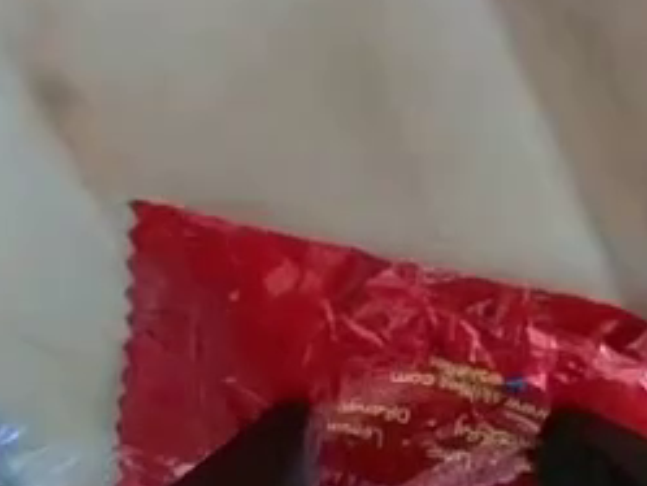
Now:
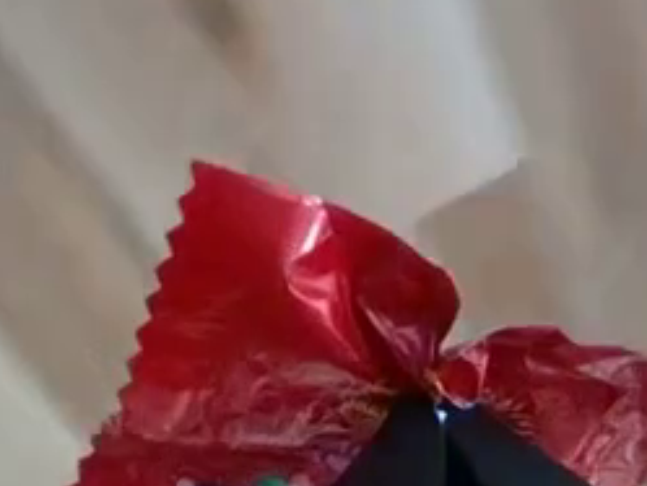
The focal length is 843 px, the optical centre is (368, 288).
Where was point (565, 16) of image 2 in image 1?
out of view
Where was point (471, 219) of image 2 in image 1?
out of view
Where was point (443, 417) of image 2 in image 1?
on the gripper
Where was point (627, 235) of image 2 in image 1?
out of view
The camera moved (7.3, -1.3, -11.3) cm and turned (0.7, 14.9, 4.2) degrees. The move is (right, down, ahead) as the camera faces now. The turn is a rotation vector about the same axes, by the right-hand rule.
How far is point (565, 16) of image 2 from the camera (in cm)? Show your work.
Match in image 1: out of view, so can't triangulate
Estimated depth ≈ 19.7 cm
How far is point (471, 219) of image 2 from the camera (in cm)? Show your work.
Match in image 1: out of view, so can't triangulate
Estimated depth ≈ 21.8 cm
